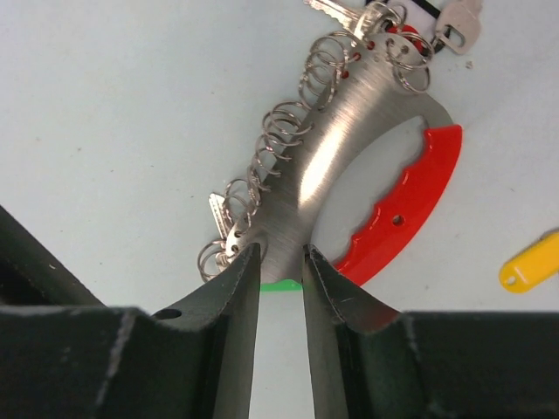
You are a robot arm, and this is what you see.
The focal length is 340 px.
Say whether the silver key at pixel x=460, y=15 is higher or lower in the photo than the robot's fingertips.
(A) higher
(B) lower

(A)

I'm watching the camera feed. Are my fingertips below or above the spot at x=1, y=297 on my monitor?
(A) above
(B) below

(A)

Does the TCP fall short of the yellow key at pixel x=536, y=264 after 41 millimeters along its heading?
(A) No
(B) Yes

(A)

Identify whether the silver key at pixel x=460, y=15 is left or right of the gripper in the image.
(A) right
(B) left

(A)

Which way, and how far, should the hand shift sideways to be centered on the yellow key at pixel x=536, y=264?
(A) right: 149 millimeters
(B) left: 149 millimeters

(A)

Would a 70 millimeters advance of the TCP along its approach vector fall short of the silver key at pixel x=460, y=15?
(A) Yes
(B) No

(A)

